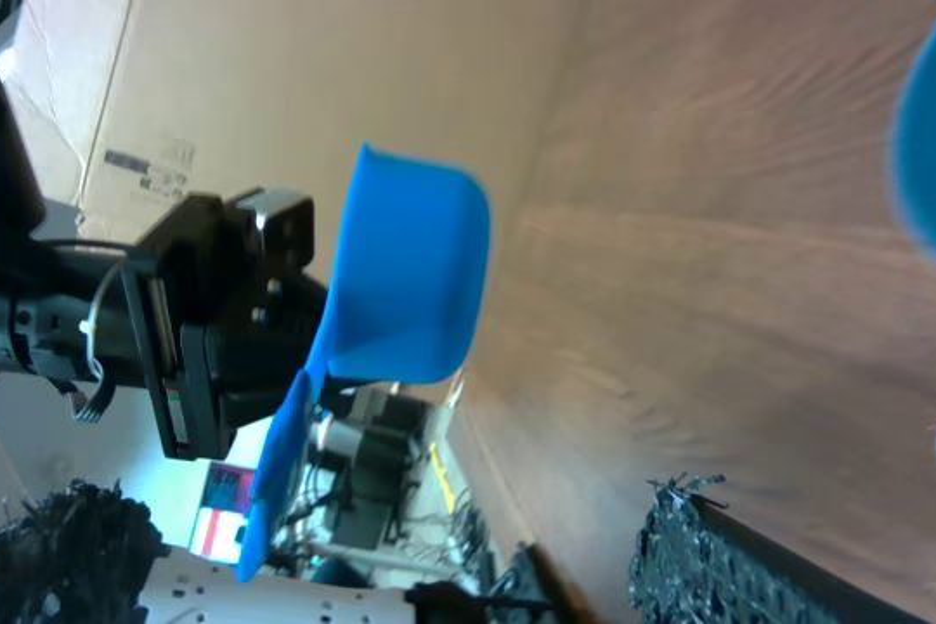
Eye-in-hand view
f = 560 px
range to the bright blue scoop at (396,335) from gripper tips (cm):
9
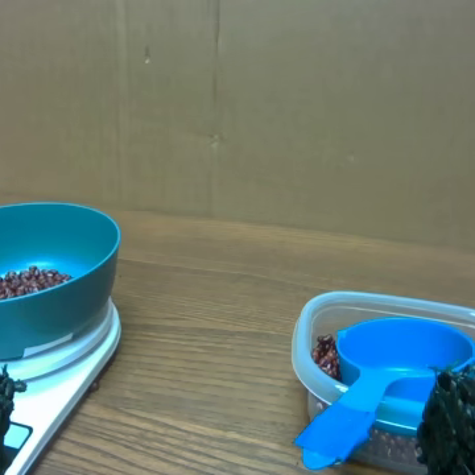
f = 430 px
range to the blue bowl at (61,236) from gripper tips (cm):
35
